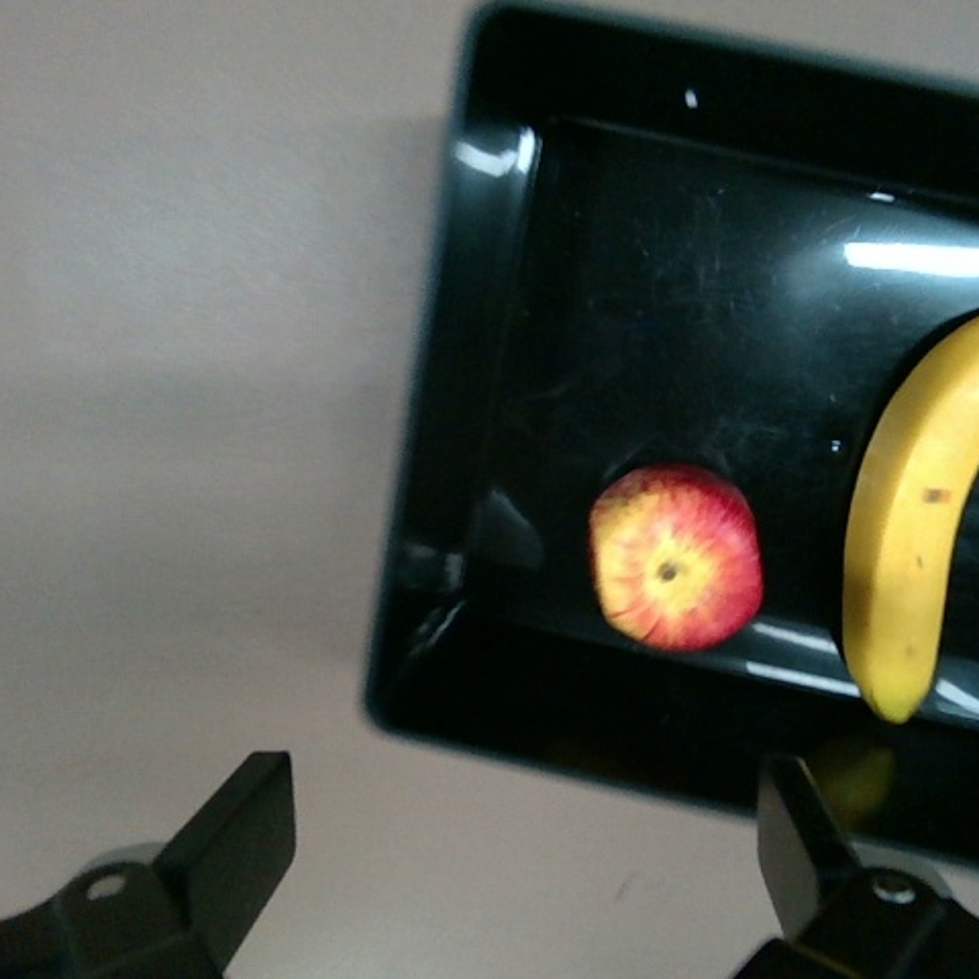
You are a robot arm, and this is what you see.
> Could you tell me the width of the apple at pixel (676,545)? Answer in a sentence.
In reality, the apple at pixel (676,545) is 6 centimeters wide.
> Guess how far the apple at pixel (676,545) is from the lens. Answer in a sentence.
Measured from the camera, the apple at pixel (676,545) is 29 centimeters away.
